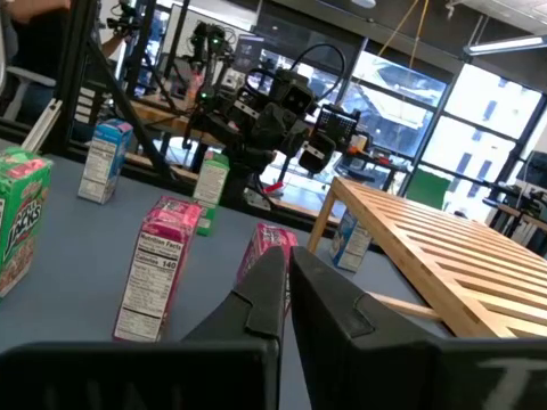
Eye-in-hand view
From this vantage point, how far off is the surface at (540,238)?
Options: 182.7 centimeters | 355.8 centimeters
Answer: 355.8 centimeters
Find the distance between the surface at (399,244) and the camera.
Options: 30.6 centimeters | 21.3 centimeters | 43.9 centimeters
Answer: 30.6 centimeters
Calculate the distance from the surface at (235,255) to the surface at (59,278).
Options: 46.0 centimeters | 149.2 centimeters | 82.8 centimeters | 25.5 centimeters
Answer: 25.5 centimeters
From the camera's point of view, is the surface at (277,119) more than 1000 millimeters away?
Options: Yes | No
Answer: No
